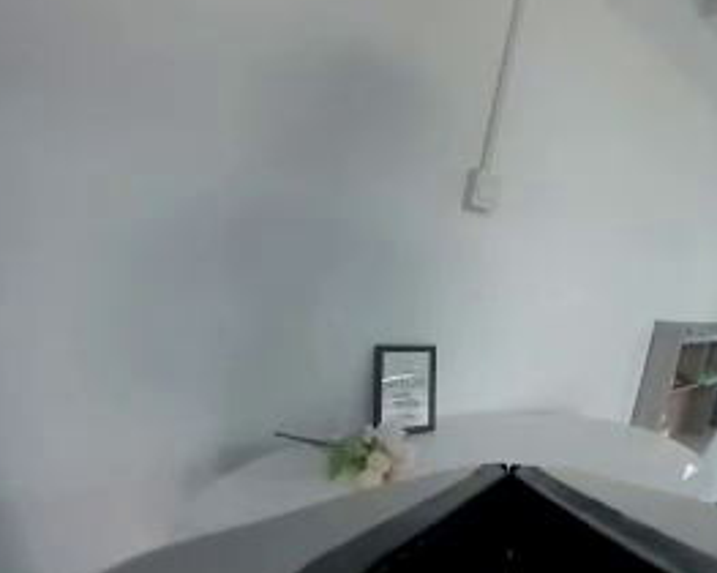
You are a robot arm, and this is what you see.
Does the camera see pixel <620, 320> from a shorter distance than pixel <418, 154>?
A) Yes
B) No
B

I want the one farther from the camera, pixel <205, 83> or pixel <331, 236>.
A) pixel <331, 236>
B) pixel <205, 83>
A

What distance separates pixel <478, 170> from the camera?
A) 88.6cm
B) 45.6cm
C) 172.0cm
A

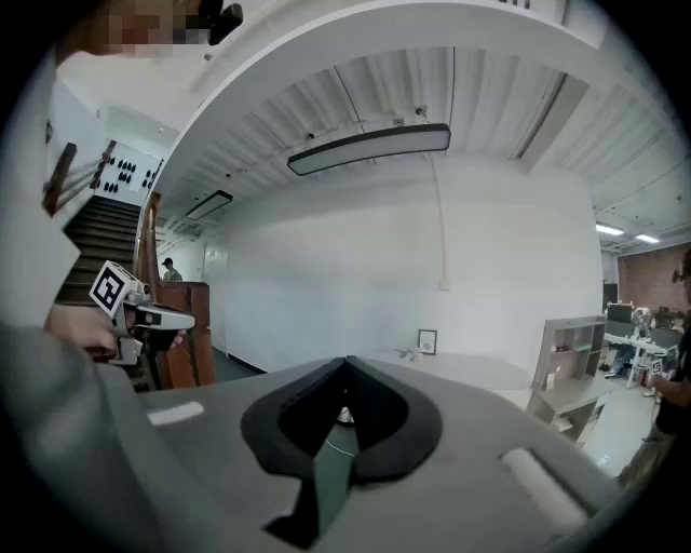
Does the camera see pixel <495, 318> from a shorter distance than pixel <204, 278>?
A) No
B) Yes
B

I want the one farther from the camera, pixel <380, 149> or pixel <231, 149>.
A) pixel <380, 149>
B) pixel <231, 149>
B

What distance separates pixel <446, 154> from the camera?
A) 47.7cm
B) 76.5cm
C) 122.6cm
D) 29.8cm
C

